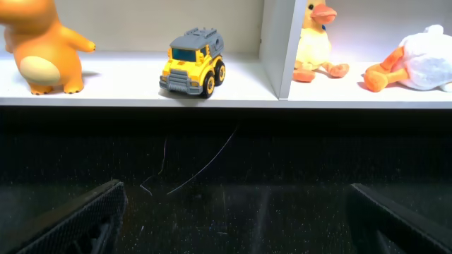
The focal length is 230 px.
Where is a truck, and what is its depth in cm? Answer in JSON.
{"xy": [193, 63], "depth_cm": 26.7}
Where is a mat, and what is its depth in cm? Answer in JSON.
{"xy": [226, 176], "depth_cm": 31.0}
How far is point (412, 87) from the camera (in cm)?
32.0
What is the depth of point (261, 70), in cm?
37.9
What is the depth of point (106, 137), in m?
0.373
